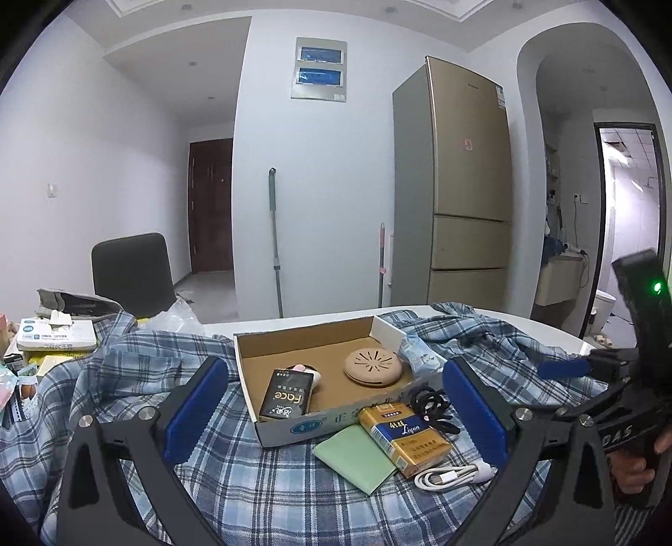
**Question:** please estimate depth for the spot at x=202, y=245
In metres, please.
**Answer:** 3.703 m

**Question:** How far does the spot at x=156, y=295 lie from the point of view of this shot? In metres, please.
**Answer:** 0.893 m

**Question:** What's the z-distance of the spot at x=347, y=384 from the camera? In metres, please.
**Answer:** 0.320 m

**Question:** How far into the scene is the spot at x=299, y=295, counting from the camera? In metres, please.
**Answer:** 1.521 m

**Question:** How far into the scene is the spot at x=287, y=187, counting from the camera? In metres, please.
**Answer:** 1.356 m

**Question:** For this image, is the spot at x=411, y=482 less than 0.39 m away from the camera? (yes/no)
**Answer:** yes

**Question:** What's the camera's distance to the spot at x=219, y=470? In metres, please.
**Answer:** 0.174 m

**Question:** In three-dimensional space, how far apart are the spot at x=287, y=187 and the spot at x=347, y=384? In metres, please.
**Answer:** 1.265 m

